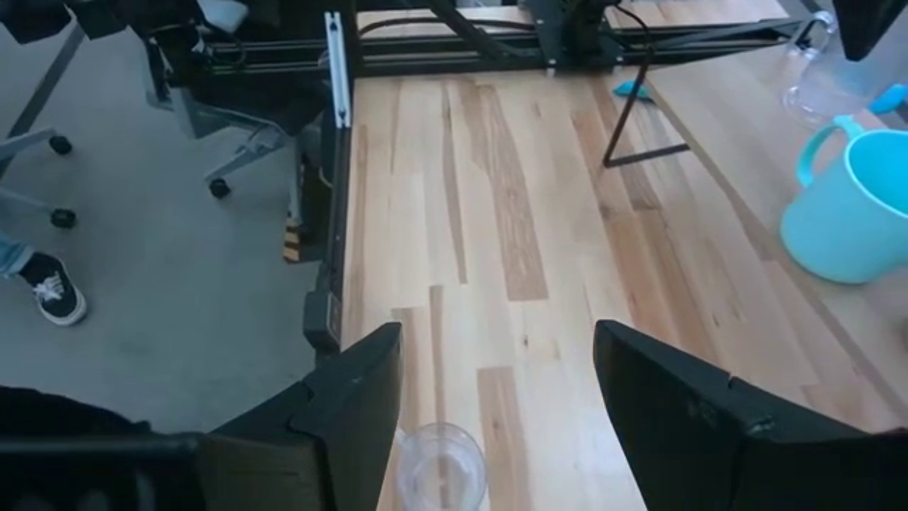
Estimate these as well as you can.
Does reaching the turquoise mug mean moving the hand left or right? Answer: right
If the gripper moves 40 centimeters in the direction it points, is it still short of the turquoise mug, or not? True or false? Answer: false
